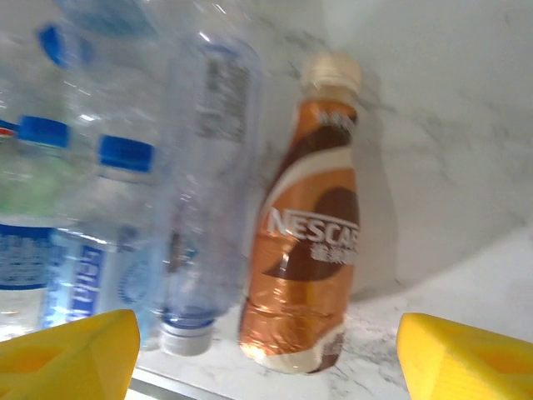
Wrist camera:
Sideways adjustment for the orange-and-brown Nescafe-labelled bottle seen at (302, 266)? Tell me briefly.
Answer: Estimate: 1.6 centimeters to the right.
Please find the distance between the blue-capped bottle seen at (102, 270) and the gripper's fingertips. Tell me briefly.
Answer: I'd put it at 13.4 centimeters.
how far is the orange-and-brown Nescafe-labelled bottle seen at (302, 266) in front of gripper along the direction its pointing
Tell me briefly.
Answer: Something like 5.6 centimeters.
